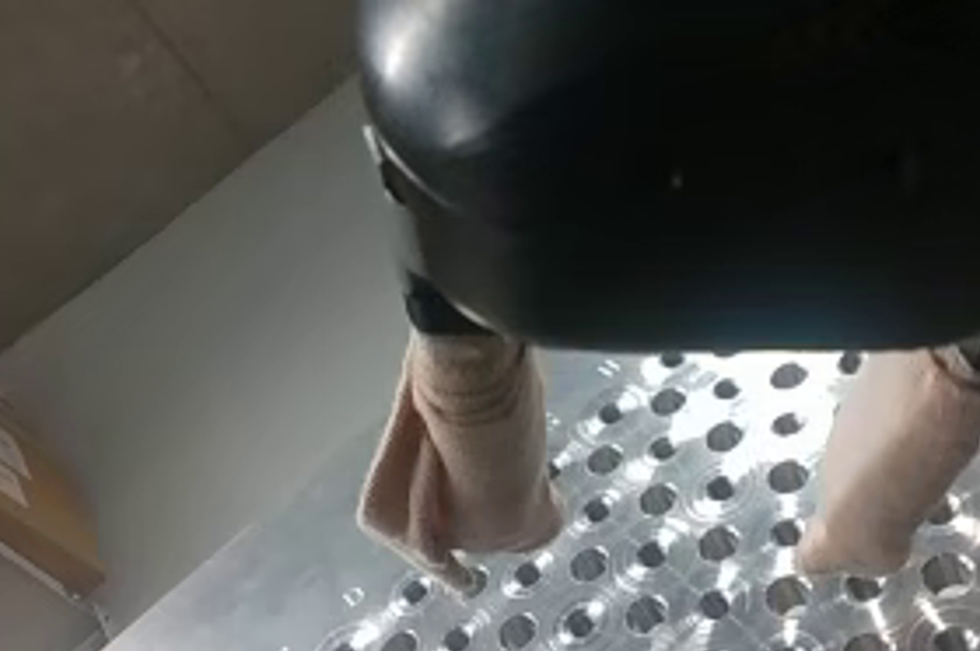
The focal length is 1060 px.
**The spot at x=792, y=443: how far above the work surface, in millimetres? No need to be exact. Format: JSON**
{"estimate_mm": 0}

